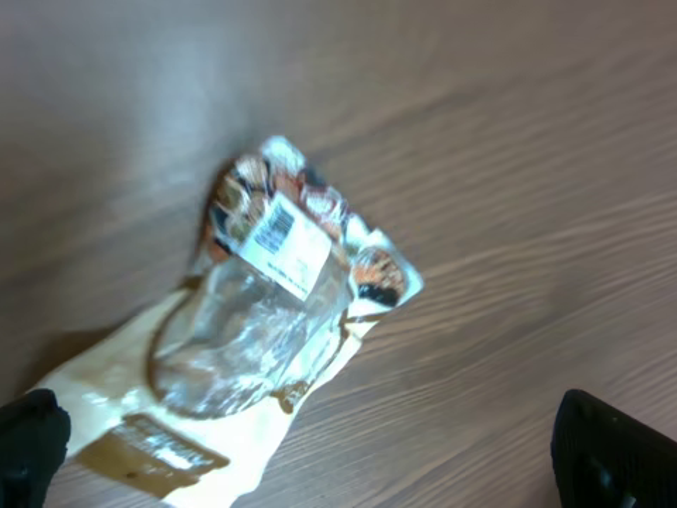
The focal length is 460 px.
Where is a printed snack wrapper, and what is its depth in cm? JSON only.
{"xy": [182, 395], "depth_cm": 24.8}
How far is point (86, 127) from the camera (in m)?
0.23
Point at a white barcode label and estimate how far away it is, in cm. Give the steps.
Location: (287, 247)
Edge pixels: (270, 276), (309, 219)
Size in the image = sqrt((309 - 270)^2 + (276 - 219)^2) = 69 px
True size: about 3.7 cm
Distance = focal length * true size / size in the image = 460 * 3.7 / 69 = 24.7 cm
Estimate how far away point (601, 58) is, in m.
0.33
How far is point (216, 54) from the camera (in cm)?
24.6
